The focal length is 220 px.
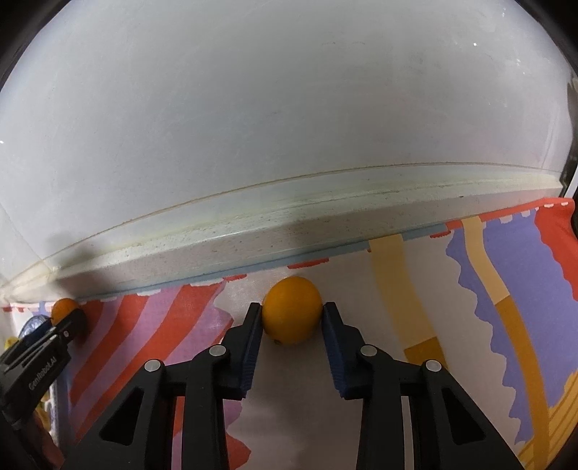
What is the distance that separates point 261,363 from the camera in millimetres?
115

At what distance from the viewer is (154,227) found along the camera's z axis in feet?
0.411

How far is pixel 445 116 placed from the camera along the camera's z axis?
0.096 m

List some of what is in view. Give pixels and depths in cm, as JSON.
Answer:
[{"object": "yellow-orange fruit", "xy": [292, 310], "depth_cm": 10.7}]

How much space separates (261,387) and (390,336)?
81 mm

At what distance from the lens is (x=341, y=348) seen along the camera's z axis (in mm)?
80

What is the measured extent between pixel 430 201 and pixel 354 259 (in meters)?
0.068

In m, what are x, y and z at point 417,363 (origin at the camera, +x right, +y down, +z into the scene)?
(0.073, 0.066, 0.103)

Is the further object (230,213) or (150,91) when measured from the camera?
(230,213)

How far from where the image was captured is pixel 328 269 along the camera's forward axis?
14.1 centimetres

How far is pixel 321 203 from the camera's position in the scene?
0.422 ft

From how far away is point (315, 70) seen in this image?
0.077 metres

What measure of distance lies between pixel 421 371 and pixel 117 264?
19.0cm

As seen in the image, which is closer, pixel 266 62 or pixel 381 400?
pixel 381 400

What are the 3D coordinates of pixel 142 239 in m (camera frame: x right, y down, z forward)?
(-0.102, -0.006, 0.128)

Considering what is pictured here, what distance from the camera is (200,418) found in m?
0.044

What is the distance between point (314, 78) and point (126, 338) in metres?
0.208
